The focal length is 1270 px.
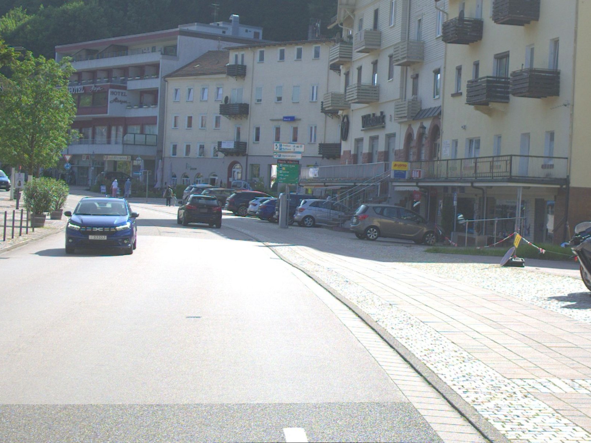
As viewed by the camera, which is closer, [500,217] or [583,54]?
[583,54]

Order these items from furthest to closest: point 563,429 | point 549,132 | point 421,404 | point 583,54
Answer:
point 549,132
point 583,54
point 421,404
point 563,429

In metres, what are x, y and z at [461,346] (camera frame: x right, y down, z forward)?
(1.81, 1.35, 13.72)

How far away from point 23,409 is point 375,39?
70.0 meters

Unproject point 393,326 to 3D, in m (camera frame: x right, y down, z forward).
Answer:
(1.22, 1.30, 15.65)

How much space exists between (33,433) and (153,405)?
1.27 metres

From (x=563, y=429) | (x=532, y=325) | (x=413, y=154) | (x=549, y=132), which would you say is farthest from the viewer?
(x=413, y=154)

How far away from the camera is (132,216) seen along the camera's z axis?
112 ft

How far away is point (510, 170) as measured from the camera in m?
49.7

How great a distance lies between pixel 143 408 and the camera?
30.6 feet

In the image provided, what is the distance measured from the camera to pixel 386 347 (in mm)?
13476

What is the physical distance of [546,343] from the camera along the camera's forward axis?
46.2ft

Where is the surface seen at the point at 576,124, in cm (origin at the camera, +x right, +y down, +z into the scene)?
(1098, -377, 4931)

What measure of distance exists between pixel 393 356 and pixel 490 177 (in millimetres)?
39721

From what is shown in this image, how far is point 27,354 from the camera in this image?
12615mm

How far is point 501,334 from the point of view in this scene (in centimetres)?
1511

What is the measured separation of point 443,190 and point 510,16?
465 inches

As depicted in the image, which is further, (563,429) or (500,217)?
(500,217)

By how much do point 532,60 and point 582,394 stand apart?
45.3 metres

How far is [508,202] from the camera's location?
186 ft

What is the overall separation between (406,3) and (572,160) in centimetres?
2808

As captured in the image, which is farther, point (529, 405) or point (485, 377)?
point (485, 377)

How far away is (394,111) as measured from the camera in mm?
77062
